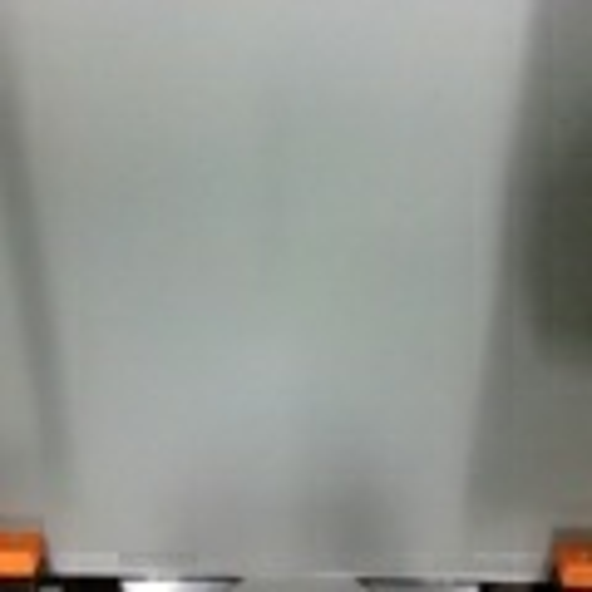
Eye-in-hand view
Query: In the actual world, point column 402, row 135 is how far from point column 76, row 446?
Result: around 8.4 inches
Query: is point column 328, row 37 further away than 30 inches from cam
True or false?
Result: false
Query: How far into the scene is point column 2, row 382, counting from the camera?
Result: around 14.0 inches
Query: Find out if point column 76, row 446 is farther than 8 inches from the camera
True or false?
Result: true
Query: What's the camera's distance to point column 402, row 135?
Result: around 12.2 inches
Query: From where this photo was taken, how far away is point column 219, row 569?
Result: around 15.3 inches
